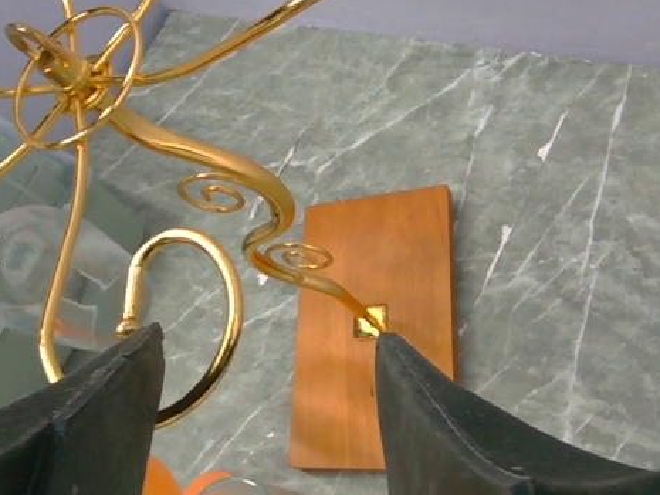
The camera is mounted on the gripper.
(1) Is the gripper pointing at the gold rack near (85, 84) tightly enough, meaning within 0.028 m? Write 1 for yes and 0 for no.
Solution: 0
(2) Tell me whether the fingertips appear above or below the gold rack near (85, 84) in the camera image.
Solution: The fingertips appear below the gold rack near (85, 84) in the camera image.
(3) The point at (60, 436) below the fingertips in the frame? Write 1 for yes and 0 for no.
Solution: 1.
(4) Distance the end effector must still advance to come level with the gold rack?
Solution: Something like 0.10 m.
